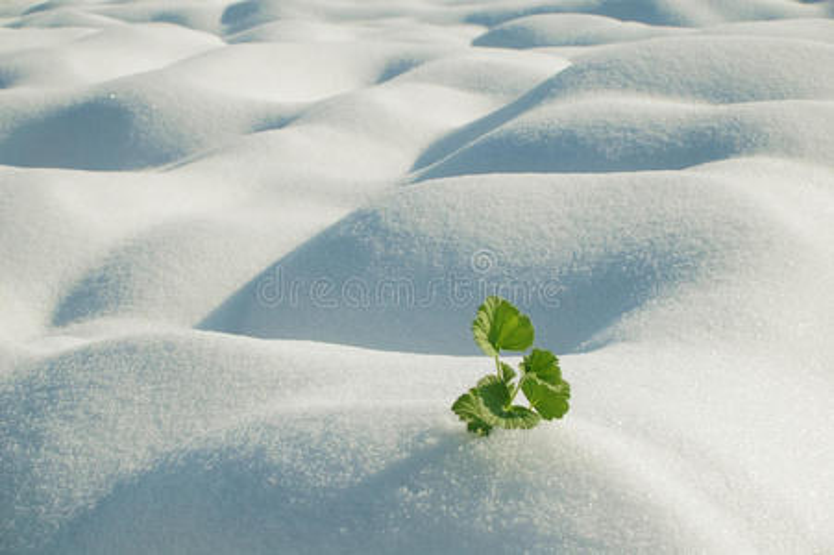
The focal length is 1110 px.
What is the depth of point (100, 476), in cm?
98.0
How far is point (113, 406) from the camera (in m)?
1.050
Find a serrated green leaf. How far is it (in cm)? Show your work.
Pixel: (492, 407)
Edges: (457, 400), (539, 419)
Apparent size = √((539 − 457)² + (419 − 400)²) = 84 px
Real size ≈ 6.2 cm
Distance from the camera = focal length × real size ÷ apparent size = 1110 × 6.2 ÷ 84 = 81.9 cm
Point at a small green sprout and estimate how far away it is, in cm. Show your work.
Pixel: (502, 383)
Edges: (502, 298), (516, 428)
Apparent size = √((516 − 502)² + (428 − 298)²) = 131 px
Real size ≈ 9.7 cm
Distance from the camera = focal length × real size ÷ apparent size = 1110 × 9.7 ÷ 131 = 82.2 cm
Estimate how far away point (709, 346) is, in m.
1.080
